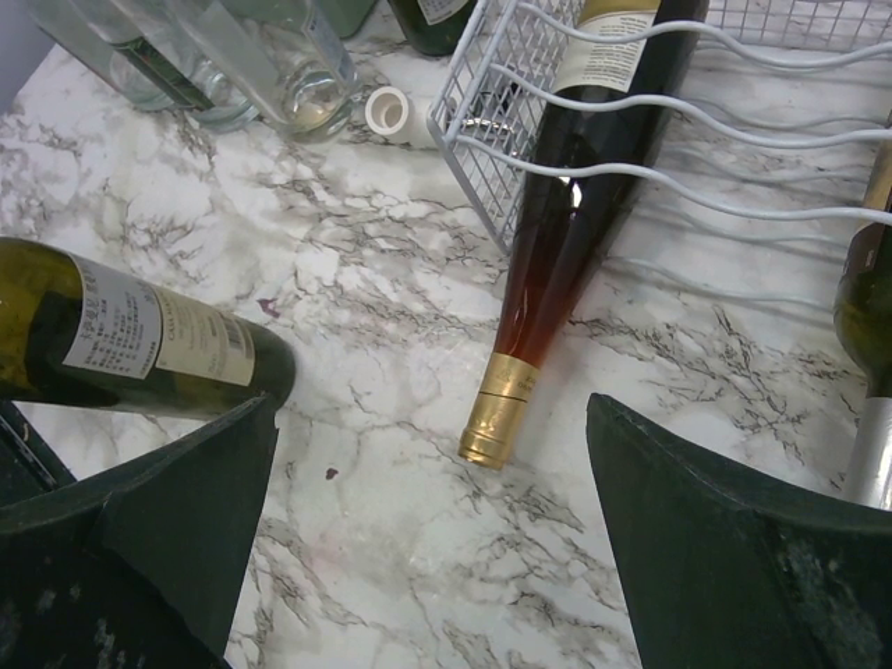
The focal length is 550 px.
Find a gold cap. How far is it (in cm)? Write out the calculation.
Location: (509, 379)
Edges: (479, 464), (515, 359)
Span in pixels = sqrt((515 - 479)**2 + (464 - 359)**2) = 111 px
Physical span ~ 6.1 cm
Depth = focal length * physical span / span in pixels = 550 * 6.1 / 111 = 30.2 cm
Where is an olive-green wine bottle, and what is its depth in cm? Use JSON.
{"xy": [432, 24], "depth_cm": 42.0}
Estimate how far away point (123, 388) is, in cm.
26.7
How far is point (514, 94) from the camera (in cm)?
40.8
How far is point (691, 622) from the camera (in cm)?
8.5
